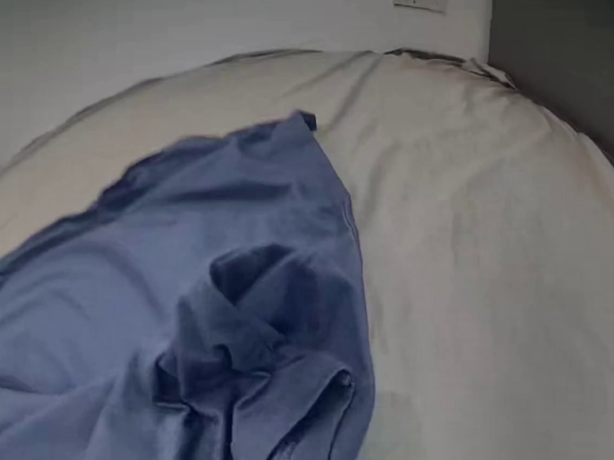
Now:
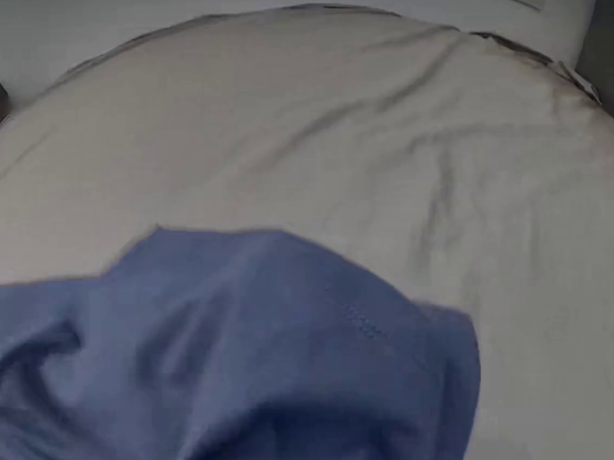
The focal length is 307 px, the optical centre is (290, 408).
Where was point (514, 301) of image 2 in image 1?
[448, 296]
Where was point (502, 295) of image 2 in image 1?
[436, 293]
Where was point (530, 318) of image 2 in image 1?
[466, 307]
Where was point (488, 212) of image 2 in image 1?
[414, 223]
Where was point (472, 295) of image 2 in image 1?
[408, 300]
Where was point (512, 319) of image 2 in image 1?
[448, 312]
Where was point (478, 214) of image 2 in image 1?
[404, 227]
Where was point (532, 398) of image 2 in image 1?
[481, 376]
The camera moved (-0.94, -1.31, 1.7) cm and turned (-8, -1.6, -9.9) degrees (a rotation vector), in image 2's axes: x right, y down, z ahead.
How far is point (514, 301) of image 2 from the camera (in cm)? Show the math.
In image 1: (448, 296)
Lens distortion: too large to triangulate
Estimated depth ~ 12.8 cm
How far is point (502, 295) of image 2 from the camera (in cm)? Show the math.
In image 1: (436, 293)
Lens distortion: too large to triangulate
Estimated depth ~ 12.9 cm
